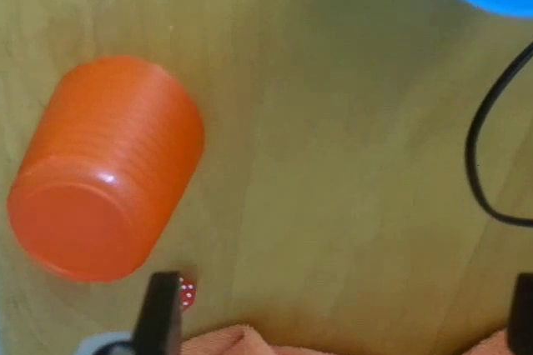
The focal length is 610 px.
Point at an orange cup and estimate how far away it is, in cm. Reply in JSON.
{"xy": [113, 152], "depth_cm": 22.6}
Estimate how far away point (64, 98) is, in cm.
25.7
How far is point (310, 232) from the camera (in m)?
0.325
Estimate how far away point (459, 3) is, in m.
0.251
